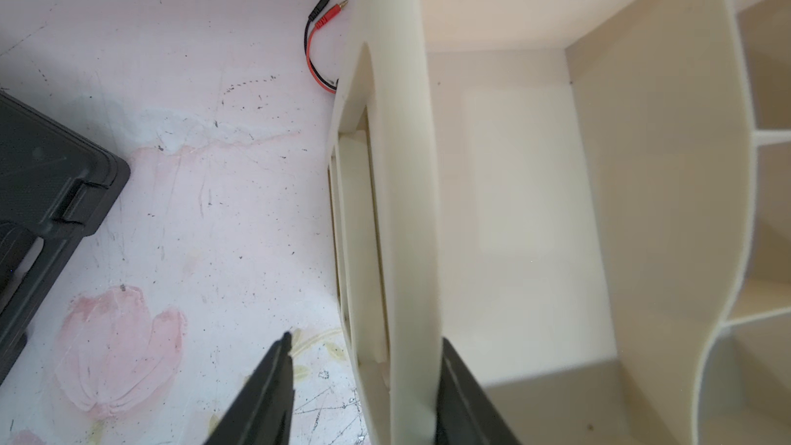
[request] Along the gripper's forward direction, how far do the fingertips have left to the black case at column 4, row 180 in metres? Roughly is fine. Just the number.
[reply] 0.16
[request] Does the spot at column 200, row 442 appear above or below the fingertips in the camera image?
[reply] below
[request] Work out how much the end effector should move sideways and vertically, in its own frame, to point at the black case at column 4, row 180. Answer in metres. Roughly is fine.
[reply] left 0.27, down 0.03
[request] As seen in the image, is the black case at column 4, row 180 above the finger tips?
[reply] yes
